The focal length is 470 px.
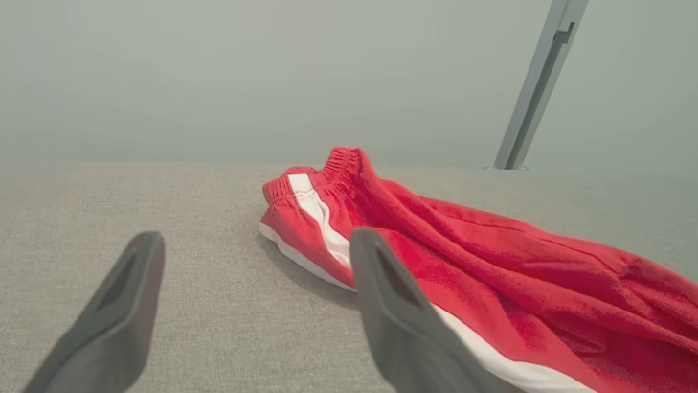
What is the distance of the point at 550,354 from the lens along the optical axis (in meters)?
0.267

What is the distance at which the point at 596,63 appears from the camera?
91.9 centimetres

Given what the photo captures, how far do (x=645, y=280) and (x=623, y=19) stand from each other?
761 millimetres

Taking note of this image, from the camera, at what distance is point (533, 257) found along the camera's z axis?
0.982 ft

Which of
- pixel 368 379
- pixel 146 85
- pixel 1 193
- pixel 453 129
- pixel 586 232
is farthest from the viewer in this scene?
pixel 453 129

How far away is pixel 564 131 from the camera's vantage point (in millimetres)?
978

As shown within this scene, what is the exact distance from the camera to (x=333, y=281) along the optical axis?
1.022 feet

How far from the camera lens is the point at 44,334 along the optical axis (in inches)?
9.01

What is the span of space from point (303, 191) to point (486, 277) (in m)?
0.126

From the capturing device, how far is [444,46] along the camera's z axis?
81.4cm

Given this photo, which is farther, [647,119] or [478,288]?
[647,119]

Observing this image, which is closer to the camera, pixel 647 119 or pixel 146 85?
pixel 146 85

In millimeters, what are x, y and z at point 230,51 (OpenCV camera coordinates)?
(-182, -225, 708)

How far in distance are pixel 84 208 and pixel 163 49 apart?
412 millimetres

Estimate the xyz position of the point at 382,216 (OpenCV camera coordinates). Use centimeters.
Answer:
(2.3, 1.4, 34.5)

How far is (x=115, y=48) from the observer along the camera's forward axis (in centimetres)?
65.2

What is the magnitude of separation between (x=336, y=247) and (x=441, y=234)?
0.080 metres

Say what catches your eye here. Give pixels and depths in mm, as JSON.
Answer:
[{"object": "shorts", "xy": [513, 295], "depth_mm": 292}]
